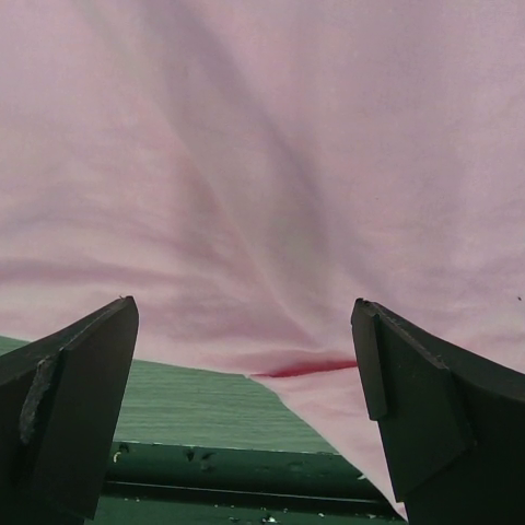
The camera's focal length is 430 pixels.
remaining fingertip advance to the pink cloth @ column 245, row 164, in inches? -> 4.1 inches
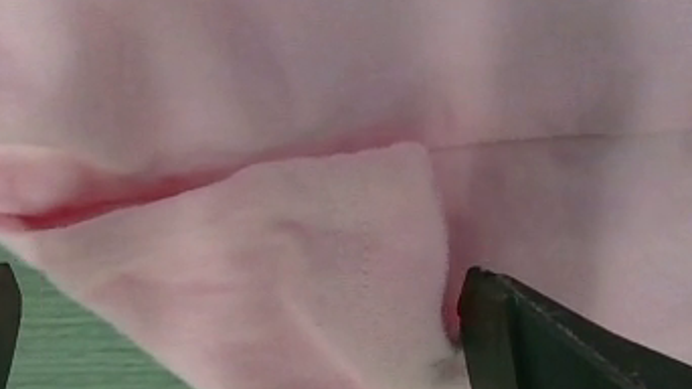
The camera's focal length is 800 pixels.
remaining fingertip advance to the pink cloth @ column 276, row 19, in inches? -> 1.9 inches
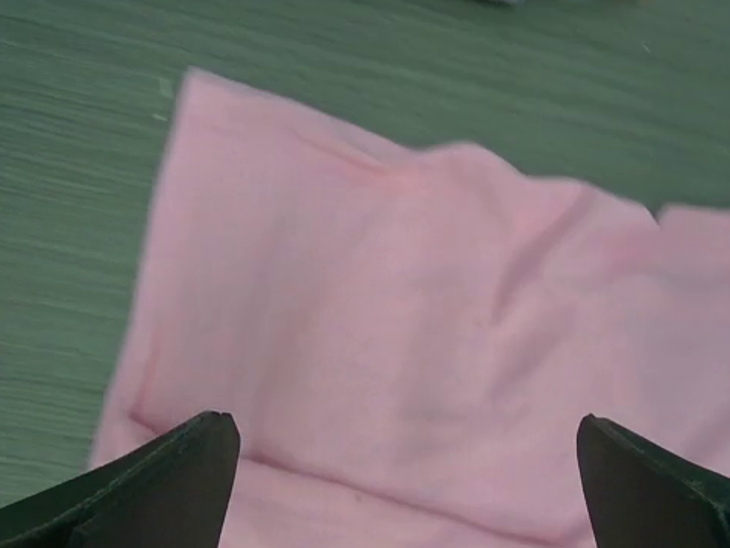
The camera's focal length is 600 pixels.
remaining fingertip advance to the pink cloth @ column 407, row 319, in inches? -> 5.9 inches
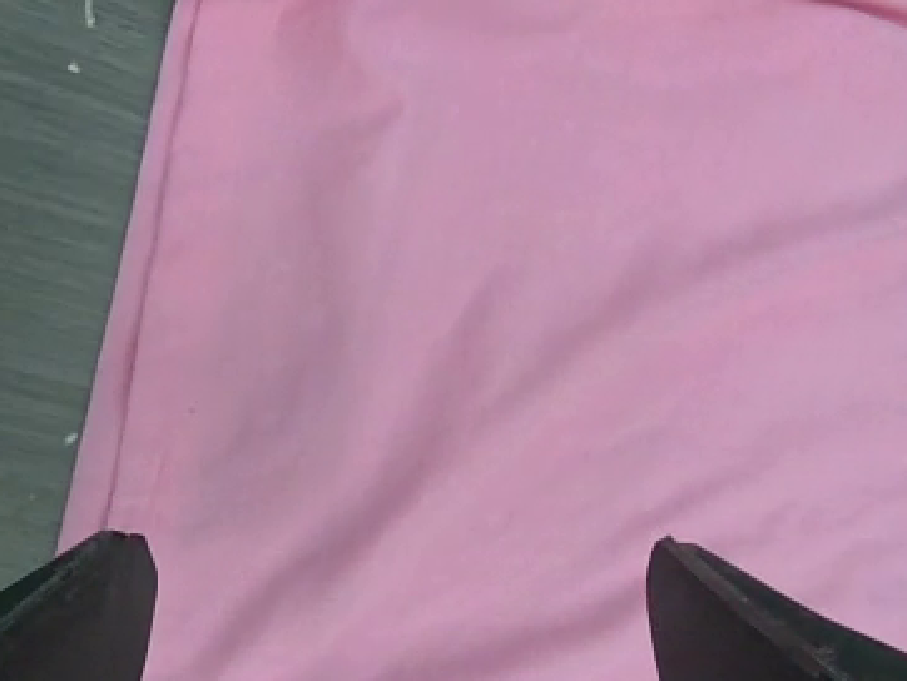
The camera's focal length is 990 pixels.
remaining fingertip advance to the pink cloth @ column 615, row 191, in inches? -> 7.3 inches
